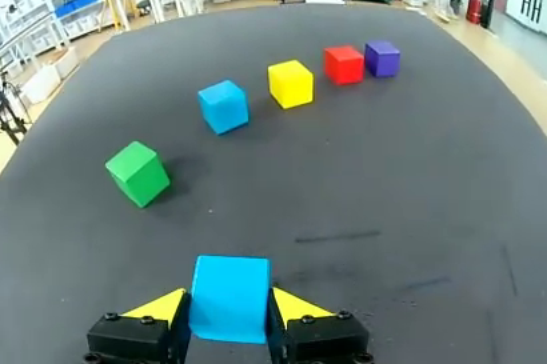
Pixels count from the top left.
(1) Is the small solid blue cube at (231, 290) more than 50 mm in width? Write 1 for yes and 0 for no.
Solution: 0
(2) Of the small solid blue cube at (231, 290) and the green cube at (138, 172), which one is farther from the camera?
Solution: the green cube
